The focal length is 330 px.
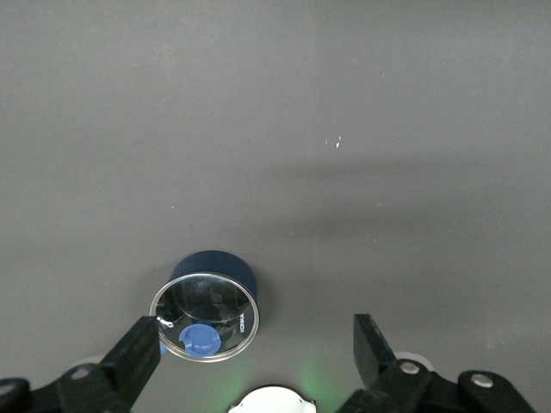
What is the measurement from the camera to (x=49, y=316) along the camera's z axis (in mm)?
613

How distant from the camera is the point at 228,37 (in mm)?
465

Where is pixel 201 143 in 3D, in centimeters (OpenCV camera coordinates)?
(-11.9, -10.3, 51.5)

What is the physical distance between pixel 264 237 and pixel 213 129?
0.652 feet

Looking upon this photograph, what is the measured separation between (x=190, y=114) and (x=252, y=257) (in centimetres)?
25.8

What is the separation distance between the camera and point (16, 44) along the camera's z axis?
45.7cm

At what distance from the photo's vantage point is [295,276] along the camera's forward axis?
1.985ft

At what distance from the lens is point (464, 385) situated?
9.6 centimetres

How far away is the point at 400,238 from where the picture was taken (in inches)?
23.11

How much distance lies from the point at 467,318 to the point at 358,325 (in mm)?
638

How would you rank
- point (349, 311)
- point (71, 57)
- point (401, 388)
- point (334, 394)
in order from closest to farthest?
point (401, 388)
point (71, 57)
point (349, 311)
point (334, 394)

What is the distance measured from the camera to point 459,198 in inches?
22.24

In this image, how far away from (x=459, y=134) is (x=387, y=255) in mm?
232

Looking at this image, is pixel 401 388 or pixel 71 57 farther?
pixel 71 57

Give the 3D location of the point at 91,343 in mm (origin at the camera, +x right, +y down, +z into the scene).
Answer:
(-360, 258, 639)

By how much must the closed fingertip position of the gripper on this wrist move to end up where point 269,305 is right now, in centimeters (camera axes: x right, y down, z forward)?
(-0.7, 11.7, 46.0)

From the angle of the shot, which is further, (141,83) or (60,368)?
(60,368)

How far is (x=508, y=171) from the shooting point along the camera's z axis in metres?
0.552

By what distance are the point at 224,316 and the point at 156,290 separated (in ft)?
0.500

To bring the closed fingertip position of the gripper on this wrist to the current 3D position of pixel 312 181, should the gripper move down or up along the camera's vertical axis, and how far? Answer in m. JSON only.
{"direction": "up", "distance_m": 0.108}

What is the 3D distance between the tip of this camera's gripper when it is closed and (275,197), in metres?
0.395

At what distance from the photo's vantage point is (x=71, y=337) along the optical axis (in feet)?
2.073

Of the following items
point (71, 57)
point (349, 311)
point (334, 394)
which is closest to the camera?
point (71, 57)

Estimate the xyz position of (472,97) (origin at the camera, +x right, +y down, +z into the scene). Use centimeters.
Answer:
(29.7, -17.3, 50.7)

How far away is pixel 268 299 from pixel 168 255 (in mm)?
197

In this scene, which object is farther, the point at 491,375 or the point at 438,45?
the point at 438,45

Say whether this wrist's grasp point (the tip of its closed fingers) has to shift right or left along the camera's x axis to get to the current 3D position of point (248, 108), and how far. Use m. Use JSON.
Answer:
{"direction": "left", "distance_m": 0.034}
